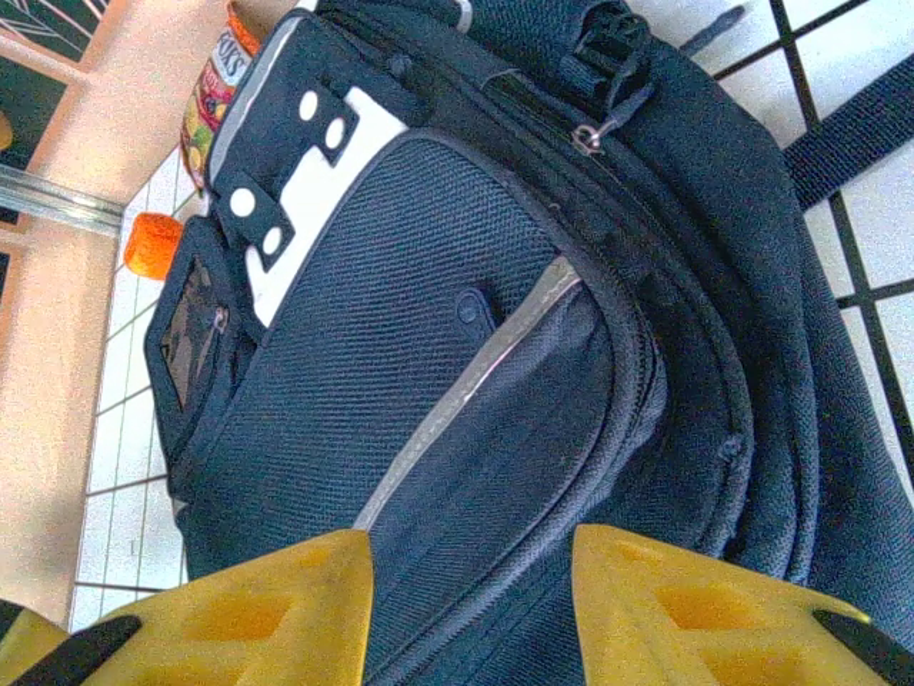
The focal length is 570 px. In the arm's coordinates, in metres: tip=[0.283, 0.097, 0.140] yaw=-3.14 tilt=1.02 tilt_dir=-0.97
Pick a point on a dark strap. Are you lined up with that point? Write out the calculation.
Dark strap: at (874, 122)
Going straight down, the gripper lands at: (622, 548)
Gap right in the image ≈ 0.063 m
Gap up in the image ≈ 0.125 m
Image right, in the arm's axes = (cos(yaw), sin(yaw)) = (cos(-3.14), sin(-3.14)) = (-1.000, -0.002)
Image up, in the arm's axes = (-sin(yaw), cos(yaw)) = (0.002, -1.000)
Move = gap right × image right + gap up × image up = 0.063 × (-1.000, -0.002) + 0.125 × (0.002, -1.000) = (-0.063, -0.125) m
Target = tip + move = (0.283, 0.097) + (-0.063, -0.125) = (0.220, -0.028) m
Length of the move = √((-0.063)² + (-0.125)²) = 0.140 m
Lined up (within 0.02 m)? 0.140 ≥ 0.02, so no
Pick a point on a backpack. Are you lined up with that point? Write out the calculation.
Backpack: at (496, 296)
Going straight down, the gripper lands at: (622, 548)
Gap right in the image ≈ -0.031 m
Gap up in the image ≈ 0.071 m
Image right, in the arm's axes = (cos(yaw), sin(yaw)) = (cos(-3.14), sin(-3.14)) = (-1.000, -0.002)
Image up, in the arm's axes = (-sin(yaw), cos(yaw)) = (0.002, -1.000)
Move = gap right × image right + gap up × image up = -0.031 × (-1.000, -0.002) + 0.071 × (0.002, -1.000) = (0.031, -0.071) m
Target = tip + move = (0.283, 0.097) + (0.031, -0.071) = (0.314, 0.026) m
Length of the move = √(0.031² + (-0.071)²) = 0.077 m
Lined up (within 0.02 m)? 0.077 ≥ 0.02, so no
